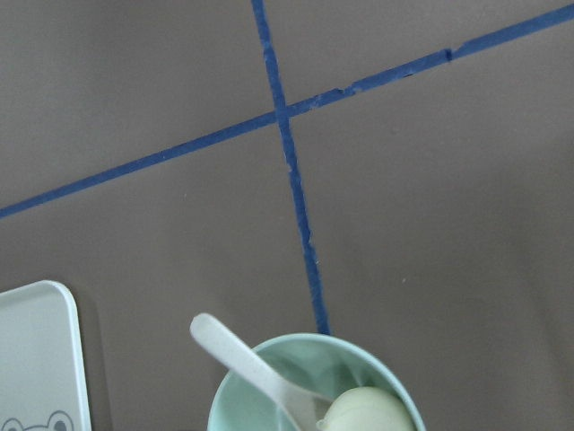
Which object, the point at 256,105 or the point at 539,376, has more distance to the camera? the point at 256,105
Estimate the distance between the camera and the point at 444,15. No need to be exact. 30 cm
Estimate how far from the lens the point at 17,321 is. No need to be exact. 41 cm
Need depth of the point at 211,340 from the camera. No need to be exact. 25 cm
